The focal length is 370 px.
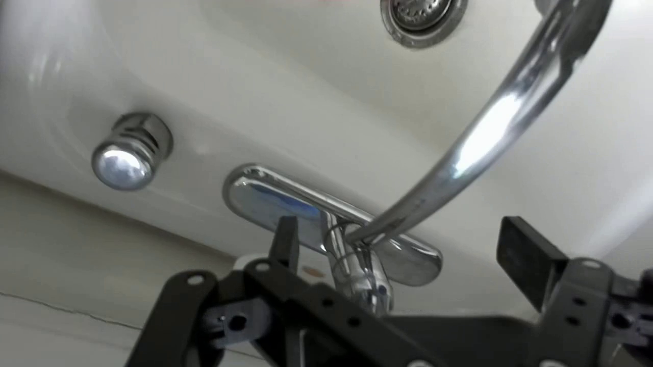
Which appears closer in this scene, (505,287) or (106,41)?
(106,41)

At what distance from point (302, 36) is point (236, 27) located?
78 mm

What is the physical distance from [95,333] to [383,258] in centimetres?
25.8

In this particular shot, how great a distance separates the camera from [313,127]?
1.190ft

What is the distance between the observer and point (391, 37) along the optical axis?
1.582ft

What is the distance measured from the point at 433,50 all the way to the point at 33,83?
43.3 centimetres

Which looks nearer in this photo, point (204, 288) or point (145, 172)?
point (204, 288)

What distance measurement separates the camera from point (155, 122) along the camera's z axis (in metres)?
0.297

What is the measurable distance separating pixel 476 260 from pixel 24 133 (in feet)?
1.473

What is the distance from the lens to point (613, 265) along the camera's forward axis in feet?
1.557

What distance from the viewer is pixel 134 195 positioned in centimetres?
32.7

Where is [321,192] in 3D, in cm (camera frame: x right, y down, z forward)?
(-0.7, 0.6, 35.0)

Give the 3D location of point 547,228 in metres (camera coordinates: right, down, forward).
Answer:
(0.276, 0.054, 0.473)

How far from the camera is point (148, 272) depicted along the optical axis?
324 mm

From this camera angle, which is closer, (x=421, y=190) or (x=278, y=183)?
(x=421, y=190)

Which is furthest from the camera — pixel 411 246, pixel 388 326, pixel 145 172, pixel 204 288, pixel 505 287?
pixel 505 287

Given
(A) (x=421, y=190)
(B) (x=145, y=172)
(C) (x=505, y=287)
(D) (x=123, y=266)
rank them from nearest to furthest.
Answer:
(A) (x=421, y=190) → (B) (x=145, y=172) → (D) (x=123, y=266) → (C) (x=505, y=287)

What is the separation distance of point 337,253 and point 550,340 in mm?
265

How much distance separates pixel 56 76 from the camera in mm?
275

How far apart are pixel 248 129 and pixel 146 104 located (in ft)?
0.266

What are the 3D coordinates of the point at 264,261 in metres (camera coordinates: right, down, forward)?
(-0.020, 0.024, 0.117)

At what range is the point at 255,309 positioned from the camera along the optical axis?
11.3cm

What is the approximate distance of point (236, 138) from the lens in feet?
1.046
